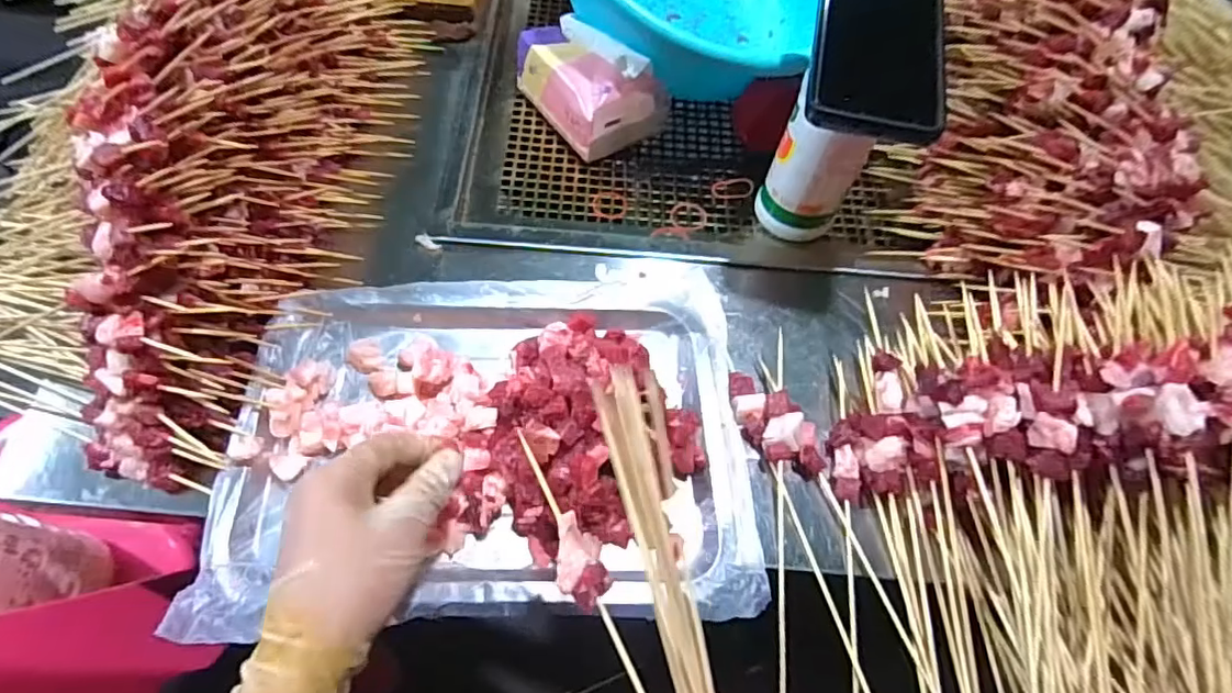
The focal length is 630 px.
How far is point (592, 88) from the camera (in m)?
0.528
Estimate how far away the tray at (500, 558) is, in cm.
39.6
